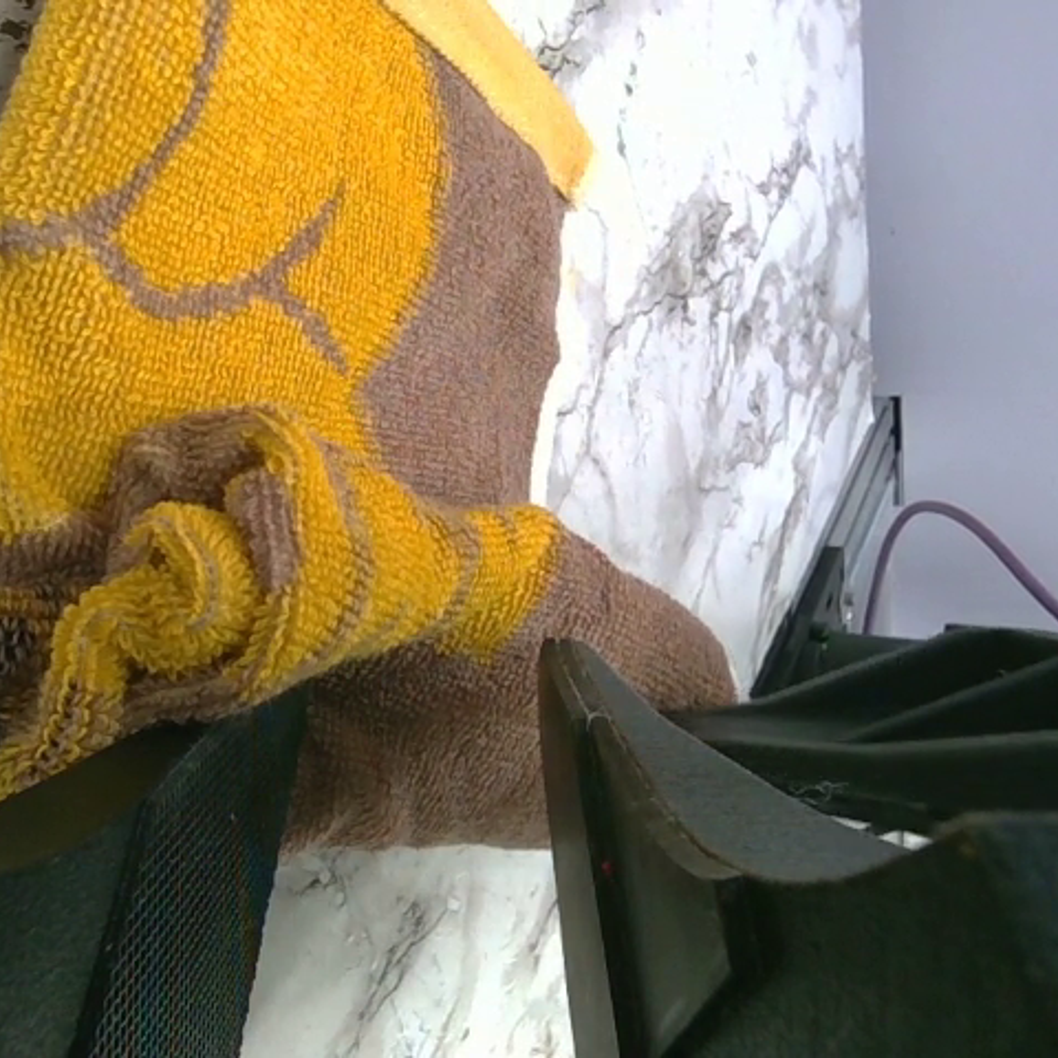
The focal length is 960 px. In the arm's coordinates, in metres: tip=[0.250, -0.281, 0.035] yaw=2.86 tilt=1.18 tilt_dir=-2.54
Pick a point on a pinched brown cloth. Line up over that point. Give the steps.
Pinched brown cloth: at (228, 519)
Going straight down, the gripper lands at: (397, 657)
Gap right in the image ~ -0.042 m
Gap up in the image ~ 0.024 m
Image right, in the arm's axes = (cos(yaw), sin(yaw)) = (cos(2.86), sin(2.86)) = (-0.961, 0.278)
Image up, in the arm's axes = (-sin(yaw), cos(yaw)) = (-0.278, -0.961)
Move = gap right * image right + gap up * image up = -0.042 * (-0.961, 0.278) + 0.024 * (-0.278, -0.961) = (0.034, -0.035) m
Goal = tip + move = (0.250, -0.281) + (0.034, -0.035) = (0.284, -0.316) m
Length of the move = sqrt(0.034**2 + (-0.035)**2) = 0.049 m
Lined up before moving (within 0.02 m)? 0.049 >= 0.02, so no
